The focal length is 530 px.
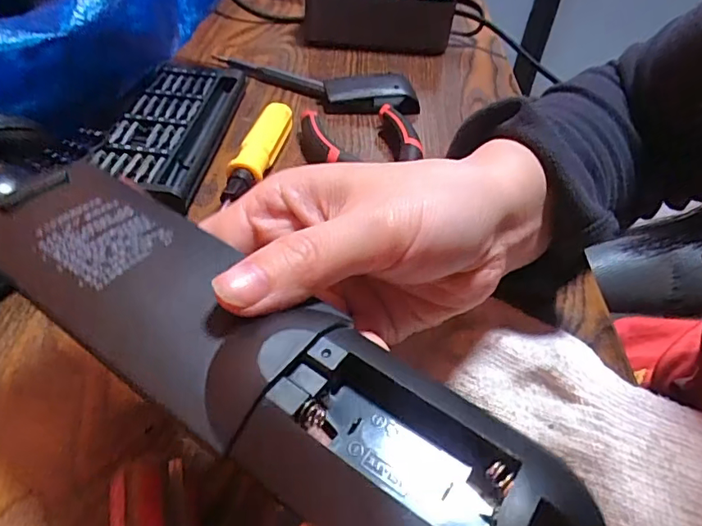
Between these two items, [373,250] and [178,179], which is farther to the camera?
[178,179]

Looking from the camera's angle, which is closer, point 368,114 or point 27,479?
point 27,479

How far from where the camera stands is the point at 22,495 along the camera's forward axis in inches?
6.82

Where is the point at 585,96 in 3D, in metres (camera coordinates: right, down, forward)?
(0.124, -0.088, 0.280)

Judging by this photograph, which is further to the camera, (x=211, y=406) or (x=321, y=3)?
(x=321, y=3)

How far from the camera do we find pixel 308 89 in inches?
15.50

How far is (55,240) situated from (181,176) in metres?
0.149

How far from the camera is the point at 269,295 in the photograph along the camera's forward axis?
0.137 metres

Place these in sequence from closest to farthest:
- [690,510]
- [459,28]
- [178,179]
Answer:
1. [690,510]
2. [178,179]
3. [459,28]

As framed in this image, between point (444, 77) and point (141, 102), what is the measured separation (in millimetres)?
246

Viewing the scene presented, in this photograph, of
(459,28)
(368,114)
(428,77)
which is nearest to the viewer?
(368,114)

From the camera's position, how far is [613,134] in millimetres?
270

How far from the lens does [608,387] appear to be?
209 mm

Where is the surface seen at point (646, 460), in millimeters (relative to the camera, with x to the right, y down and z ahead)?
(106, 71, 190)

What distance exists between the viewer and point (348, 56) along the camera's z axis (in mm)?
454

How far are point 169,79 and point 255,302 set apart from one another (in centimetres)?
28.7

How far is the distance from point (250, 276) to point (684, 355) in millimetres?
355

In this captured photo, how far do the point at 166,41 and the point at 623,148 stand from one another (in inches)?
11.61

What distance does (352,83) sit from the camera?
379 mm

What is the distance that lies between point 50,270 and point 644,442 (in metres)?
0.208

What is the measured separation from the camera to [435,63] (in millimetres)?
463

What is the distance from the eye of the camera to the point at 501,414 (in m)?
0.200

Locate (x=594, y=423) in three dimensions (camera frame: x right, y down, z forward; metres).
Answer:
(0.092, 0.061, 0.201)
